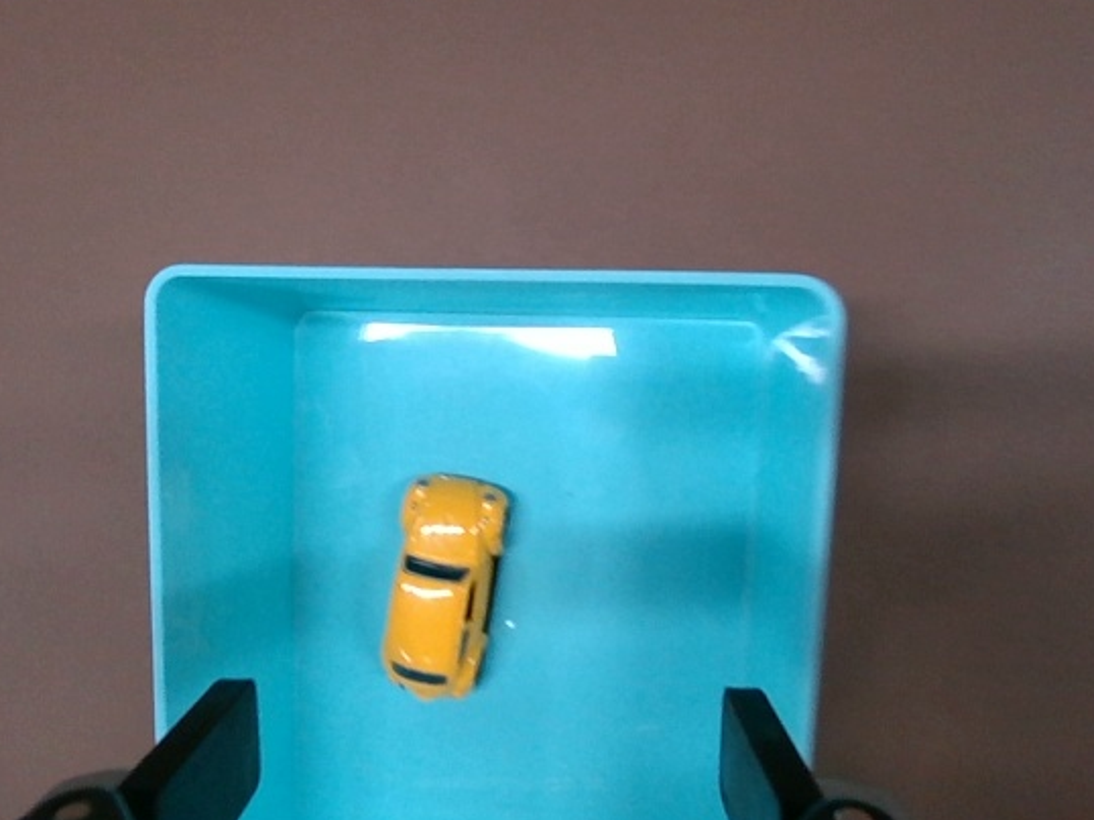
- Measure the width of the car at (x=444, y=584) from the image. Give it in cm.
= 4.6
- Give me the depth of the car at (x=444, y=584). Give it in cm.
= 34.6
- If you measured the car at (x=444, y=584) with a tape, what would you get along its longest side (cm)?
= 10.3
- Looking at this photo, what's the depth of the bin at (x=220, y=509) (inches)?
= 13.0
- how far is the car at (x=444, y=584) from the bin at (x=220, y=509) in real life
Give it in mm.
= 100
